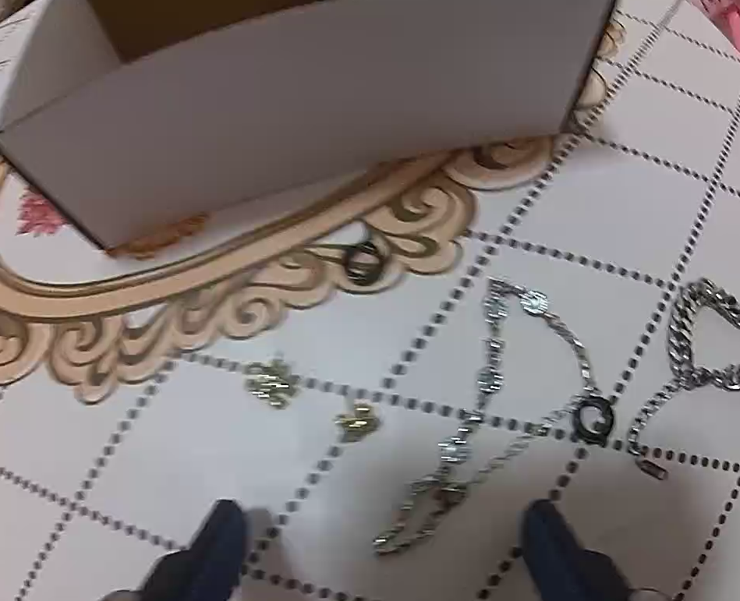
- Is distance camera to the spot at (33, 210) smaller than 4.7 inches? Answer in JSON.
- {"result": false}
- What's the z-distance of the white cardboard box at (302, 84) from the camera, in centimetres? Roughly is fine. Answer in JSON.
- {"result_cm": 12}
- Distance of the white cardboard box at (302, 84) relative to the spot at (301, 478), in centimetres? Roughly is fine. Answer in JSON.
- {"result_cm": 11}
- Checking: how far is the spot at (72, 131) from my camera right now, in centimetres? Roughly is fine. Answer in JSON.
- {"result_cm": 11}
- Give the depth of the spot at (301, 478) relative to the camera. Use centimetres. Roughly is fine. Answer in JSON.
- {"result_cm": 12}
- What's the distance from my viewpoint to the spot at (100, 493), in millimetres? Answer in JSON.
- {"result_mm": 125}
